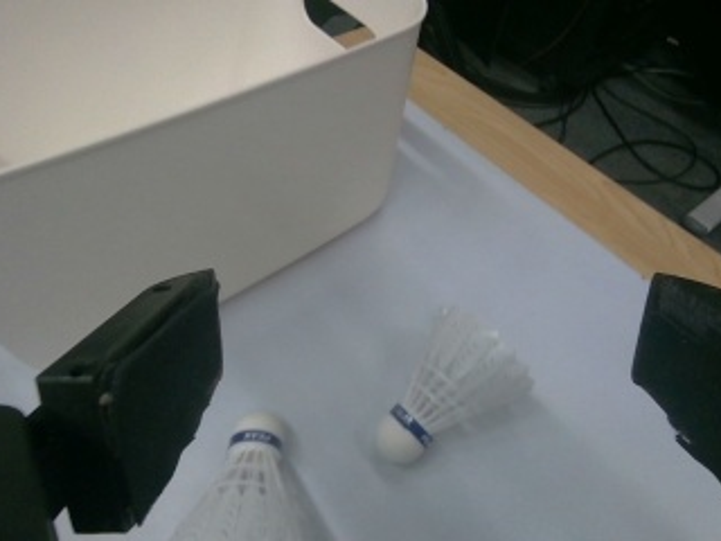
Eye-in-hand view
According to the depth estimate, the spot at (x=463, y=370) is 239 mm from the camera.
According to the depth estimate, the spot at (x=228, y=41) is 372 mm from the camera.
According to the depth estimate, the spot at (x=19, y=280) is 192 mm from the camera.
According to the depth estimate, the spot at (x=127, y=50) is 332 mm from the camera.
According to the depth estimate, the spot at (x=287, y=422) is 263 mm from the camera.
